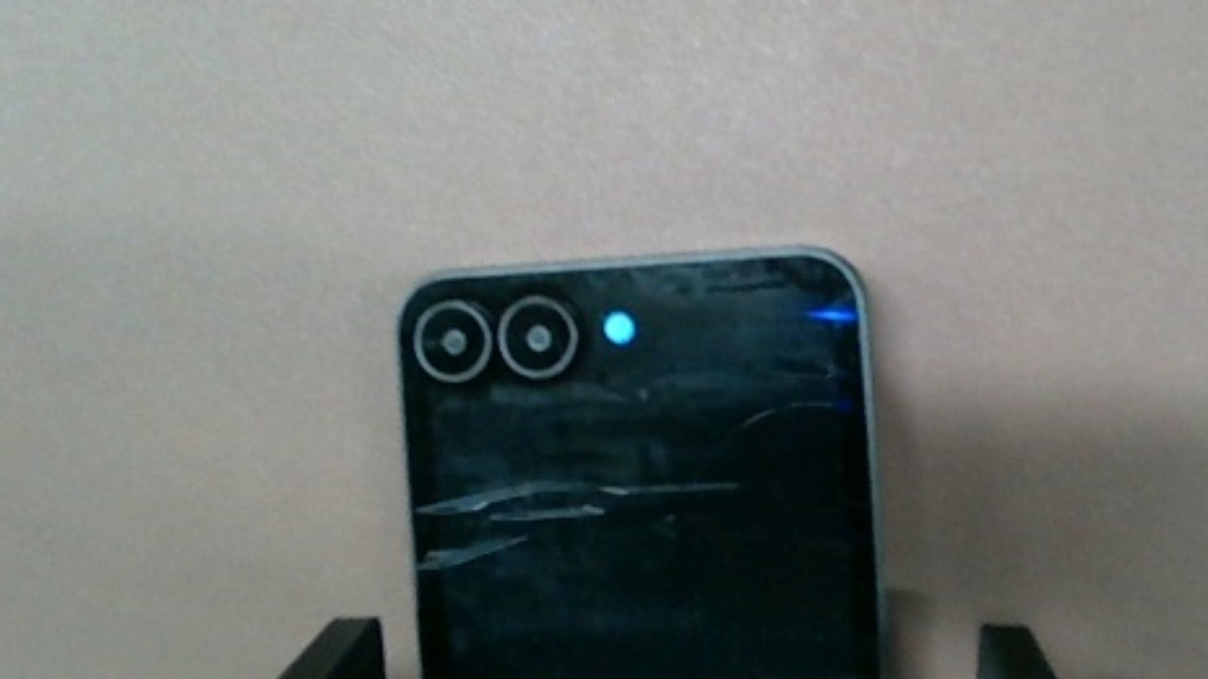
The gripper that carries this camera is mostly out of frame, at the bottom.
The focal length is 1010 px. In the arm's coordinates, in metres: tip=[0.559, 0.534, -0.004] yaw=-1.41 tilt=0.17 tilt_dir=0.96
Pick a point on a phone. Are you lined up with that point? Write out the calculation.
Phone: at (641, 542)
Going straight down, the gripper lands at: (690, 649)
Offset right in the picture ≈ -0.005 m
Offset up in the picture ≈ 0.020 m
Picture right, in the arm's axes = (cos(yaw), sin(yaw)) = (cos(-1.41), sin(-1.41)) = (0.160, -0.987)
Picture up, in the arm's axes = (-sin(yaw), cos(yaw)) = (0.987, 0.160)
Move = offset right × picture right + offset up × picture up = -0.005 × (0.160, -0.987) + 0.020 × (0.987, 0.160) = (0.019, 0.008) m
Goal = tip + move = (0.559, 0.534) + (0.019, 0.008) = (0.578, 0.542) m
Length of the move = √(0.019² + 0.008²) = 0.021 m
Lined up (within 0.02 m)? 0.021 ≥ 0.02, so no
